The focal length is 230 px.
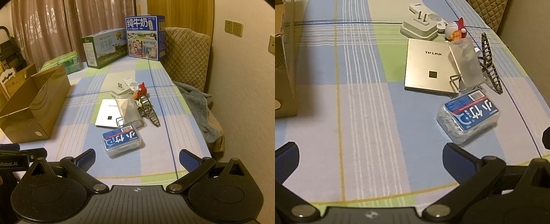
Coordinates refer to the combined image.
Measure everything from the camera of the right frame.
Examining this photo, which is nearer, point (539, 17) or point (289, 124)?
point (289, 124)

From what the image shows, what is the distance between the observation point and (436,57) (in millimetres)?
364

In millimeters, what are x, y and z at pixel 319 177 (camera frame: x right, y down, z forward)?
(-101, 76, 238)

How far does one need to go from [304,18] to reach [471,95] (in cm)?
36.1

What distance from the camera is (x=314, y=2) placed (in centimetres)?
45.6

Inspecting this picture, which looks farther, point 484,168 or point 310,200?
point 310,200

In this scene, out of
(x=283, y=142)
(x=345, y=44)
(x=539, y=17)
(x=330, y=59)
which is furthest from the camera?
(x=539, y=17)

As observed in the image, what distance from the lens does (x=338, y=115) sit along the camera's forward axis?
29.4 cm

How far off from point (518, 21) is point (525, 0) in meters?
0.112

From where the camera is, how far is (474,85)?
1.139ft

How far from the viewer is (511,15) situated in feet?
3.320

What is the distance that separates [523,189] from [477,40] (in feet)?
1.537

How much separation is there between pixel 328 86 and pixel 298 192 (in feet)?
0.533

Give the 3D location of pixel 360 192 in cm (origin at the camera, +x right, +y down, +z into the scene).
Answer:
(-5.4, 9.0, 24.0)

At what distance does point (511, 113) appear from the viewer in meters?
0.372

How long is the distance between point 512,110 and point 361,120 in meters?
0.256

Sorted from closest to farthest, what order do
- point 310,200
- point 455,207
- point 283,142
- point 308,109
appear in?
point 455,207, point 310,200, point 283,142, point 308,109

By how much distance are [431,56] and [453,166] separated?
0.868 ft

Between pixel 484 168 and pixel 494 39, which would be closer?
pixel 484 168

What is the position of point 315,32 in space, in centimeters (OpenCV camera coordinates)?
(-18.3, -15.1, 39.2)

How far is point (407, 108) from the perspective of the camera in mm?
329

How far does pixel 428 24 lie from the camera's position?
434 millimetres

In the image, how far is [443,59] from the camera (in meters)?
0.365
